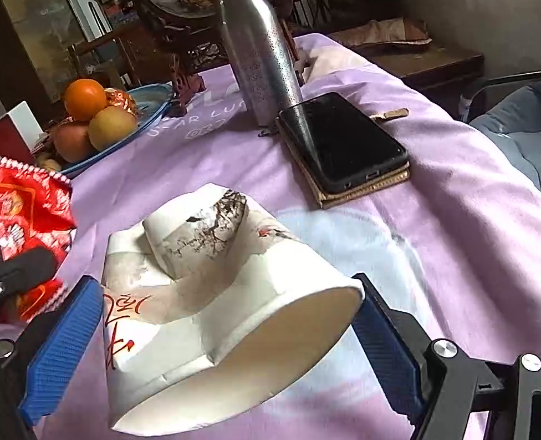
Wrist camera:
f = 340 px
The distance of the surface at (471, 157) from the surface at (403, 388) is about 22 centimetres.
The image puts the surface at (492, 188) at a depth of 20 centimetres.
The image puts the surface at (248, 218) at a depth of 13 centimetres.
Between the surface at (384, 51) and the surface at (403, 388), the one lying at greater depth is the surface at (384, 51).
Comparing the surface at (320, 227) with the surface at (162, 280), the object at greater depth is the surface at (320, 227).
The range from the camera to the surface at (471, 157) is 23 centimetres.
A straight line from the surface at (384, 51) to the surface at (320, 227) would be 123 centimetres long.
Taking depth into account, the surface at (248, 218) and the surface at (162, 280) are 4 centimetres apart.
